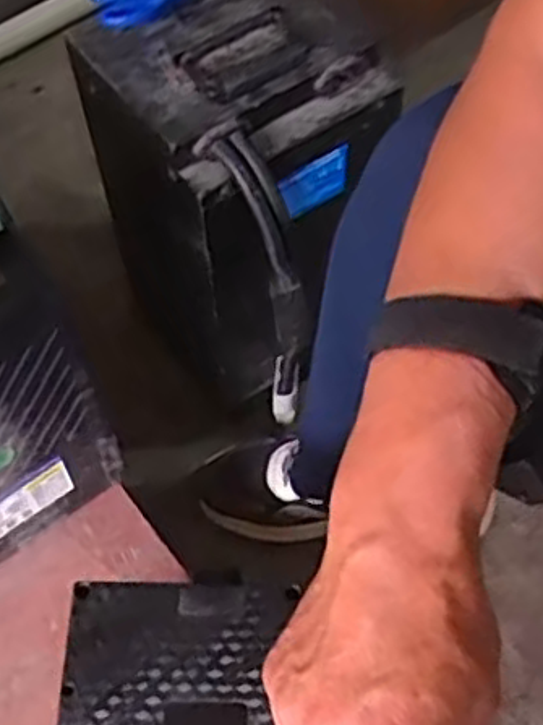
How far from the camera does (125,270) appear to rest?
3.243ft

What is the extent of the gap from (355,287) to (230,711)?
0.263 m

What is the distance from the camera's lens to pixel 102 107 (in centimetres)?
74.7

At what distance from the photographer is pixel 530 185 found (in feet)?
1.218

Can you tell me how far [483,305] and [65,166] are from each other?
85.6 centimetres

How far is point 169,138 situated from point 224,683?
372 mm

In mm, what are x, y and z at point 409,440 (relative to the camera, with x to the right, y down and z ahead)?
(52, 30, 354)

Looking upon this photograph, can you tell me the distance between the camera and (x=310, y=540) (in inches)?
32.65

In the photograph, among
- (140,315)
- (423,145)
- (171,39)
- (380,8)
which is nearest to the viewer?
(423,145)

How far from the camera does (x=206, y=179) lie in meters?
0.679

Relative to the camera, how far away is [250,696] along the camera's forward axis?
528 millimetres

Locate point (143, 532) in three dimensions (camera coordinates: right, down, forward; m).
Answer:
(-0.105, 0.140, 0.749)

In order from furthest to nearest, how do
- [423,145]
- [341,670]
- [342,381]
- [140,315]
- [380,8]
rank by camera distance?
1. [380,8]
2. [140,315]
3. [342,381]
4. [423,145]
5. [341,670]

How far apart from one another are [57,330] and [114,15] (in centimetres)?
28.0

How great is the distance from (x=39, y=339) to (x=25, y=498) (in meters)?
0.169

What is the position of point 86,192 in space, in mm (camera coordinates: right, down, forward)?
(-219, -200, 1100)

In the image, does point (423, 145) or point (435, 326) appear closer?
point (435, 326)

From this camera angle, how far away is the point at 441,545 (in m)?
0.342

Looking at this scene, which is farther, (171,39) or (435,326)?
(171,39)

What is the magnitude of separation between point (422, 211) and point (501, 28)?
7.6 cm

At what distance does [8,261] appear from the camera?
0.586 metres

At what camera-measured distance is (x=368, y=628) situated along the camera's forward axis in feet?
1.093

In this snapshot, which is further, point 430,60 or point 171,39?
point 430,60
